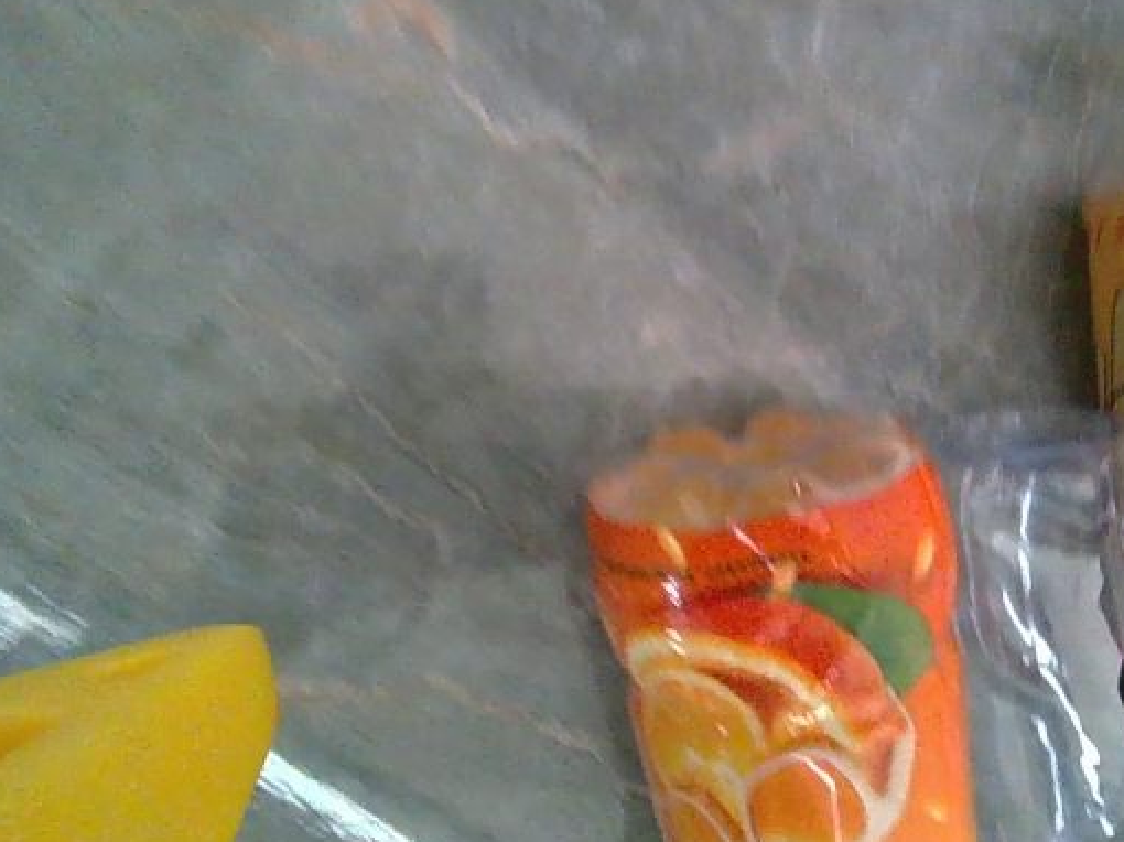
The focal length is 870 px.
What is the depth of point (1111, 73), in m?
0.216
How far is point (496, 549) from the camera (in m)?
0.175
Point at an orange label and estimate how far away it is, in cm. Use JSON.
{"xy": [785, 642], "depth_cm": 13.1}
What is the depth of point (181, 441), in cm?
15.7
